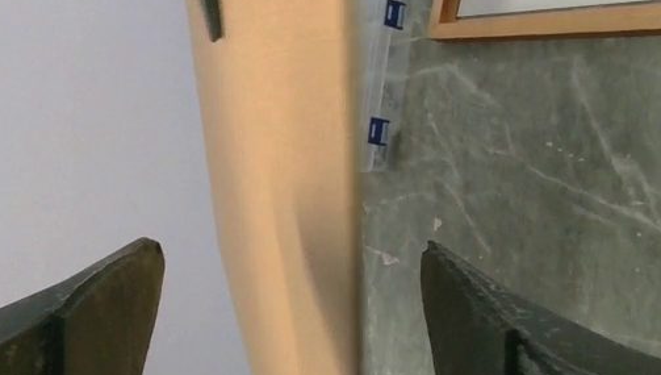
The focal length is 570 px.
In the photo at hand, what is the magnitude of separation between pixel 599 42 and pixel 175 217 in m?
0.49

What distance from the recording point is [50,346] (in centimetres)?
7.9

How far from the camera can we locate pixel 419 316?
0.54m

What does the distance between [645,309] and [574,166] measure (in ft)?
0.36

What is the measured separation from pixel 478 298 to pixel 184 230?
2.075ft

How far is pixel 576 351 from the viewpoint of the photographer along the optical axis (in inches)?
2.97

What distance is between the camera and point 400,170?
1.922 feet

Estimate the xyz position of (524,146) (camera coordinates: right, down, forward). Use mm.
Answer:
(155, -33, 455)

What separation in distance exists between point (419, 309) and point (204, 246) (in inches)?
11.68

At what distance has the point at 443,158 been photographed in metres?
0.53

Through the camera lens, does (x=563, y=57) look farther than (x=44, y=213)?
No

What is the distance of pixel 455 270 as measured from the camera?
113mm

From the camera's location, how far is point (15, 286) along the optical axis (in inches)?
24.99

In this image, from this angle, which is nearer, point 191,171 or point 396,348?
point 396,348

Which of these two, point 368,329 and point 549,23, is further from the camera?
point 368,329

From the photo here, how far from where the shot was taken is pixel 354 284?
12.0 centimetres

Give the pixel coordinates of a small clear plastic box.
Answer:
(376, 67)

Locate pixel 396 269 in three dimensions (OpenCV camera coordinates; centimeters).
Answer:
(6.6, 8.2, 57.8)
